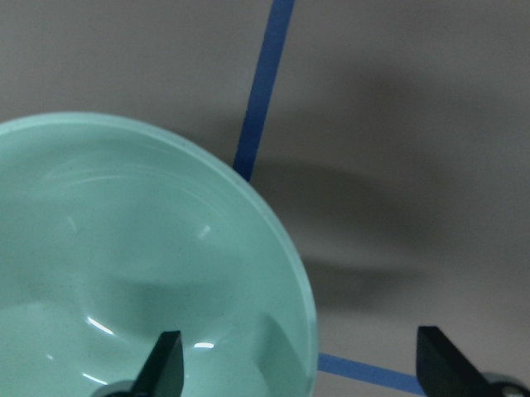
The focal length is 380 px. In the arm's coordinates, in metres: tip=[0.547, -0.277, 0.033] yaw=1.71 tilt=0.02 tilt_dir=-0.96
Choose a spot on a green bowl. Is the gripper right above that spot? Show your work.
Green bowl: at (135, 239)
Going straight down, the gripper lands at: (297, 337)
Offset right in the image ~ -0.074 m
Offset up in the image ~ 0.038 m
Image right, in the arm's axes = (cos(yaw), sin(yaw)) = (cos(1.71), sin(1.71)) = (-0.139, 0.990)
Image up, in the arm's axes = (-sin(yaw), cos(yaw)) = (-0.990, -0.139)
Move = offset right * image right + offset up * image up = -0.074 * (-0.139, 0.990) + 0.038 * (-0.990, -0.139) = (-0.027, -0.079) m
New position = tip + move = (0.547, -0.277) + (-0.027, -0.079) = (0.520, -0.356) m
Length of the move = sqrt((-0.027)**2 + (-0.079)**2) = 0.083 m
Lined up (within 0.02 m)? 0.083 >= 0.02, so no
